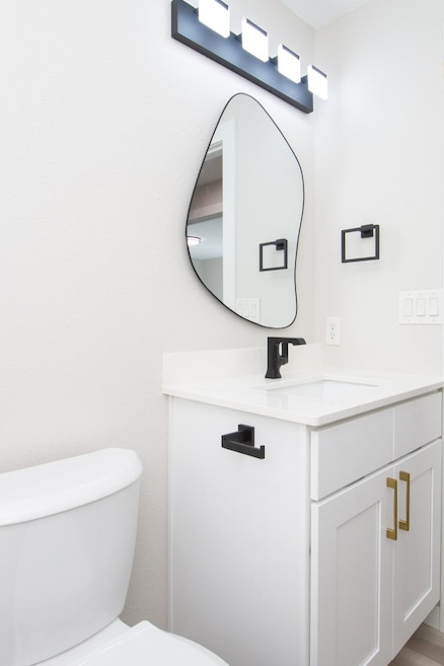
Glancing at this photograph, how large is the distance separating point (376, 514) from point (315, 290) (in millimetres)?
1010

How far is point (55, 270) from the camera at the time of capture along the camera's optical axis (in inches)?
47.9

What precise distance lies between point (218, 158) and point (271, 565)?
1233 millimetres

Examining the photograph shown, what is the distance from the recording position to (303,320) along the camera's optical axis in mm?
1942

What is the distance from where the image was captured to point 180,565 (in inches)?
55.3

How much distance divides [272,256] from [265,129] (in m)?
0.49

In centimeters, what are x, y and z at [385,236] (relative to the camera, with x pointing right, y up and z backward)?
(64, 38, -176)

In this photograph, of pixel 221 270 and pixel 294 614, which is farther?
pixel 221 270

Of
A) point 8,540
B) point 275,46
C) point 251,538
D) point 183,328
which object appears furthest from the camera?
point 275,46

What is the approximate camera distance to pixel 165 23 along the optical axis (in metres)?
1.43

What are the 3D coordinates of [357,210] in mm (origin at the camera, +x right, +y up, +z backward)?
(552, 499, -1843)

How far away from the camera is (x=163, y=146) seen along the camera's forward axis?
1.43 metres

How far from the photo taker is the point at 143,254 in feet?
4.56

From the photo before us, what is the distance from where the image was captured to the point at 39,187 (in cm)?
119

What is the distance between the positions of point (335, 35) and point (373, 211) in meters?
0.81

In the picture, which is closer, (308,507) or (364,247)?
(308,507)

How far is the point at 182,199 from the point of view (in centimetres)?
148

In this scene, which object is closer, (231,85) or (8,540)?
(8,540)

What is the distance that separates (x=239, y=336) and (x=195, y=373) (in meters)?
0.24

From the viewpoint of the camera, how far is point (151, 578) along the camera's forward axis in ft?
4.69

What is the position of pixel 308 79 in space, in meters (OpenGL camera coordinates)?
(0.35, 1.02, -1.82)

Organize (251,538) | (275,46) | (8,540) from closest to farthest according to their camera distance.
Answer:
(8,540) < (251,538) < (275,46)

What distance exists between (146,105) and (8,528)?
117 cm
